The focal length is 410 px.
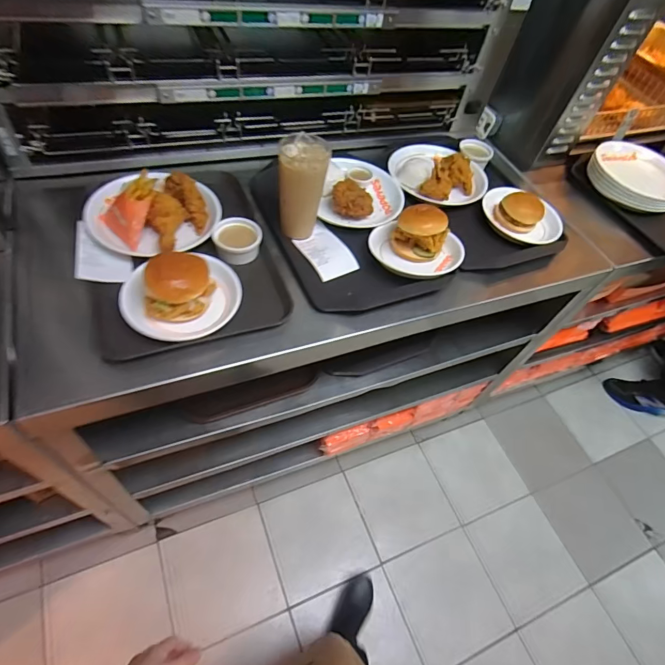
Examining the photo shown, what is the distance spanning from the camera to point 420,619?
1.16 meters

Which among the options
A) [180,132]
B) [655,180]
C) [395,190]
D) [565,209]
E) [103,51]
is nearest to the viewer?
[103,51]

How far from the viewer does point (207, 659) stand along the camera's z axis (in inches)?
40.73

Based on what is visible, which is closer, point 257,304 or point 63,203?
point 257,304

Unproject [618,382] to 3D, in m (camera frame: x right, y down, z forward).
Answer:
(1.167, 0.204, 1.696)

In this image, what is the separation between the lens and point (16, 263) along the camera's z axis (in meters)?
0.65

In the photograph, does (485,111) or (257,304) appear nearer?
(257,304)

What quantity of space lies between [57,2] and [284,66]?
37.7cm

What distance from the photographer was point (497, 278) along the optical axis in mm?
807

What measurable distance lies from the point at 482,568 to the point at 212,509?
86.1 centimetres

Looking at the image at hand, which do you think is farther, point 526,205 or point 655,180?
point 655,180

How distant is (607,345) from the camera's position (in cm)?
148.6

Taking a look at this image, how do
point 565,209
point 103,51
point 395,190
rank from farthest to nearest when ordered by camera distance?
point 565,209 → point 395,190 → point 103,51

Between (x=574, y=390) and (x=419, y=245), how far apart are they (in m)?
1.36

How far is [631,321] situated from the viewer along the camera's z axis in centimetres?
137.7

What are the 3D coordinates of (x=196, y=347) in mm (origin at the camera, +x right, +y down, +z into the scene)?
(-210, 24, 626)

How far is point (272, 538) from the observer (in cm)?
120.2

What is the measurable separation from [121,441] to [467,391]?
93.6 cm

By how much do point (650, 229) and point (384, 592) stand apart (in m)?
1.25

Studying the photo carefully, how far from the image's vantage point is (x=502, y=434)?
151.8cm

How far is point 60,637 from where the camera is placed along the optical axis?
3.264 ft

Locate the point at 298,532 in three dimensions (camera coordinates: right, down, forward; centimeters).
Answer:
(-10.5, 61.3, 124.2)

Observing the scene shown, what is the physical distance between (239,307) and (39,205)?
502 mm
